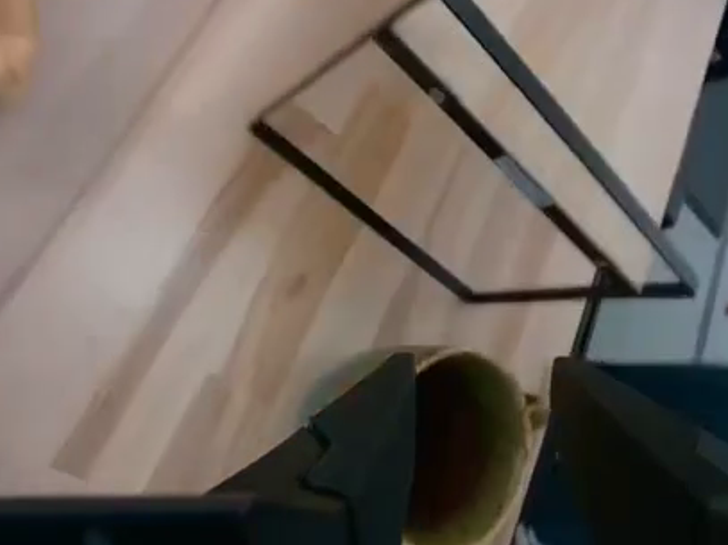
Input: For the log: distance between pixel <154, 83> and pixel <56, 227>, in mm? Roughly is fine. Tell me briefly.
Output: Roughly 84 millimetres.
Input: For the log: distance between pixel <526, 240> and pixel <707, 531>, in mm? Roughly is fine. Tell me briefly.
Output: Roughly 386 millimetres.
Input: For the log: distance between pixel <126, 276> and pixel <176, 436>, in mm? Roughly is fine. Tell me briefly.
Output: Roughly 86 millimetres.
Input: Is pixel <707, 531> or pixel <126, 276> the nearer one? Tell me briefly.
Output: Pixel <707, 531>.
